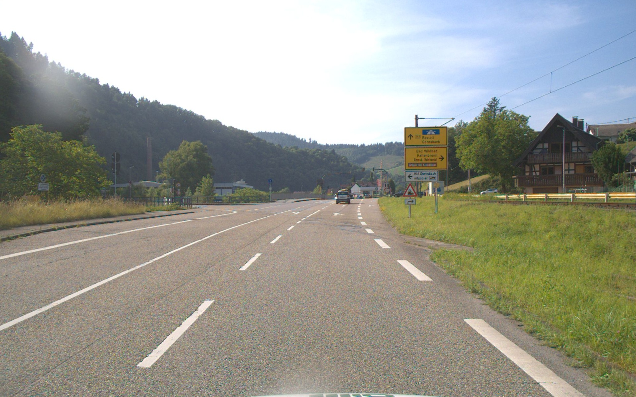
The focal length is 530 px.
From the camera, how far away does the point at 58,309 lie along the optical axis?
641 cm

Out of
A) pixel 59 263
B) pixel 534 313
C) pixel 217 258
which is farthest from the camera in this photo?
pixel 217 258

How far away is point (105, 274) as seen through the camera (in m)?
9.10

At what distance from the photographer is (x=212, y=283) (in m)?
8.46

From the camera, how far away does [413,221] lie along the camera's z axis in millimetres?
22465

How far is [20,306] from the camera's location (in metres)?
6.64

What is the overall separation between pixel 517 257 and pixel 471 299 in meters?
3.61

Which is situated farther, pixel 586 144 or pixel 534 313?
pixel 586 144

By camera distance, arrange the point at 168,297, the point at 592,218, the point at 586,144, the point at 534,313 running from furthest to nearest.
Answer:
1. the point at 586,144
2. the point at 592,218
3. the point at 168,297
4. the point at 534,313

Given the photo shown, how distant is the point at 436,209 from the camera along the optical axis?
86.8 feet

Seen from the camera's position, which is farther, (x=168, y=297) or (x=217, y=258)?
(x=217, y=258)

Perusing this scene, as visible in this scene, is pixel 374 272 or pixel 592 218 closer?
pixel 374 272

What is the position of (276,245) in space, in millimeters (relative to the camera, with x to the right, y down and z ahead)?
(-1254, 1309, 14476)

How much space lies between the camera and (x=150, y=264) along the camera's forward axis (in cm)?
1050

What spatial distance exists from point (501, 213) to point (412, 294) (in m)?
13.9

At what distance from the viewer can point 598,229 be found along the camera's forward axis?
14167 millimetres

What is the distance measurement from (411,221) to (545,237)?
693cm

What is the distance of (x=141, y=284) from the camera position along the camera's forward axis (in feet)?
27.1

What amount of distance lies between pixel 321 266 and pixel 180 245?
4.94m

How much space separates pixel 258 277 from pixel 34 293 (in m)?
3.40

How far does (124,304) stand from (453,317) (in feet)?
13.5

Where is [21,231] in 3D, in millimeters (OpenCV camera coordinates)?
(-9501, 1096, 16821)

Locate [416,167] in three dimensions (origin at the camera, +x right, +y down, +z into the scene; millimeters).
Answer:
(5069, -1457, 28994)
